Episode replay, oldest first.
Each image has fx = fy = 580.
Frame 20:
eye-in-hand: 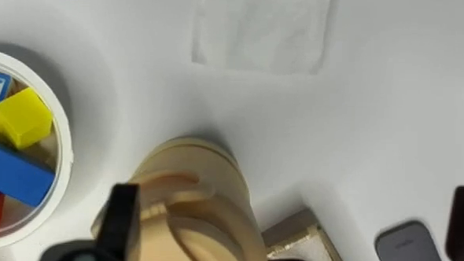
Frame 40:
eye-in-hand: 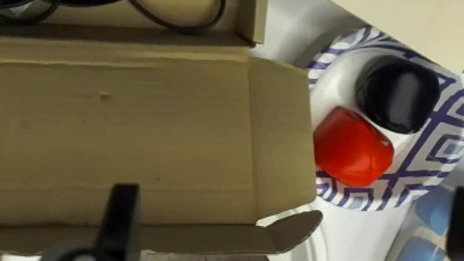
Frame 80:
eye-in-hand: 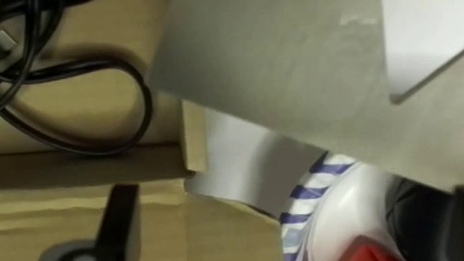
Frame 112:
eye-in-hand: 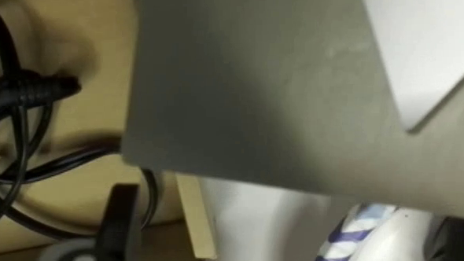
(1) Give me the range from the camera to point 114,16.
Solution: 9.6 inches
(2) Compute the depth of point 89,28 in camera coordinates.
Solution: 9.7 inches
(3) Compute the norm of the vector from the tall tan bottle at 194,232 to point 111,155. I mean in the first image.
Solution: 9.1 inches
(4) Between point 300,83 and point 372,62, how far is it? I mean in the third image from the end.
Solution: 3.9 inches
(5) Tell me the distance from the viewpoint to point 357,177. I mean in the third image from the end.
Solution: 17.2 inches
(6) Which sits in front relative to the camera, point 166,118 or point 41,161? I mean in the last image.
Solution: point 166,118
